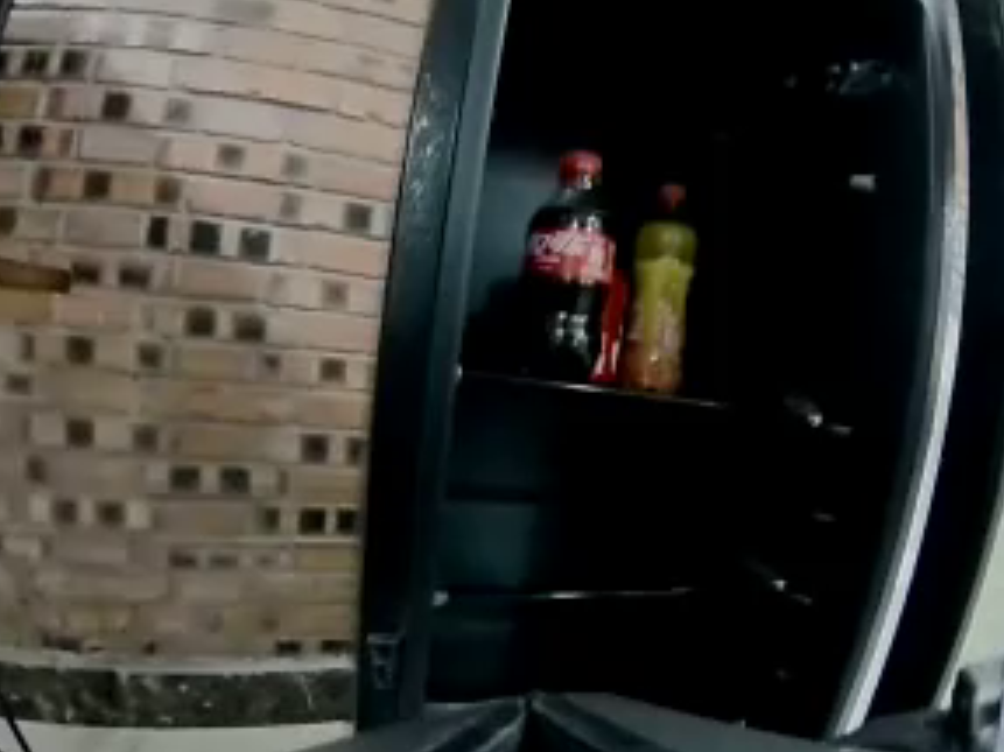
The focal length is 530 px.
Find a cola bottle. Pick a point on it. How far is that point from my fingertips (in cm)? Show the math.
Where the fingertips would meet: pixel (547, 675), depth ~ 11.0 cm
Cola bottle: pixel (568, 309), depth ~ 34.5 cm
Ahead = object depth - fingertip depth = 34.5 - 11.0 = 23.5 cm
Right of the fingertips ~ 3.0 cm
Down from the fingertips ~ -13.6 cm
Total distance = sqrt(ahead**2 + right**2 + down**2) = sqrt(23.5**2 + 3.0**2 + (-13.6)**2) = 27.3 cm
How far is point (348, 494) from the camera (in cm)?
84.8
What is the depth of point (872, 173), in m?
0.344
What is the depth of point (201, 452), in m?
0.745
